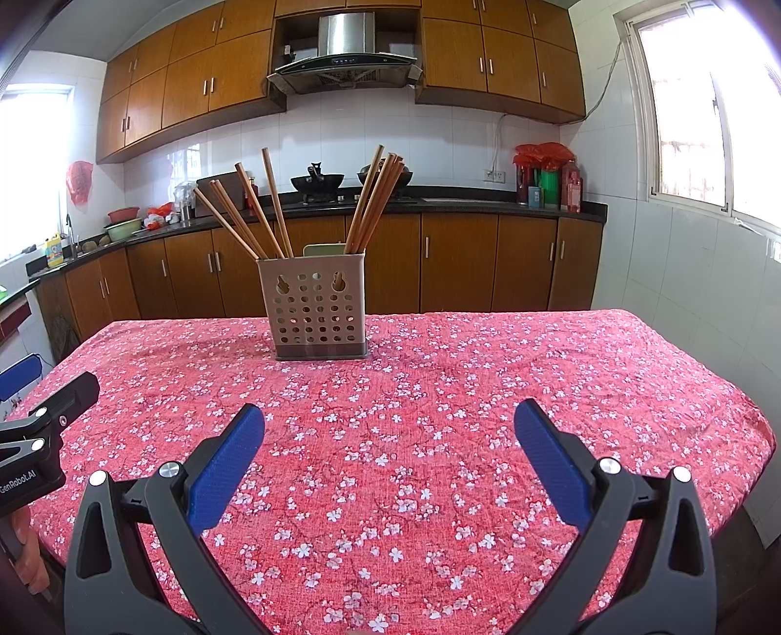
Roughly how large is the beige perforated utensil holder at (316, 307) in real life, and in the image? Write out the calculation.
True size ≈ 12.9 cm
Edges: (266, 310), (364, 305)
Size in the image = √((364 - 266)² + (310 - 305)²) = 98 px
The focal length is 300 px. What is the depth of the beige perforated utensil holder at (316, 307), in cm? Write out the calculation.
Distance from the camera = focal length · true size / size in the image = 300 · 12.9 / 98 = 39.5 cm
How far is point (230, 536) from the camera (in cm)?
16.1
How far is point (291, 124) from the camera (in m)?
1.720
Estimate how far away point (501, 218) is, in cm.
148.9
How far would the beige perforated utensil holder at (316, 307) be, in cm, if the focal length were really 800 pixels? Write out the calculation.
Distance from the camera = focal length · true size / size in the image = 800 · 12.9 / 98 = 105.3 cm
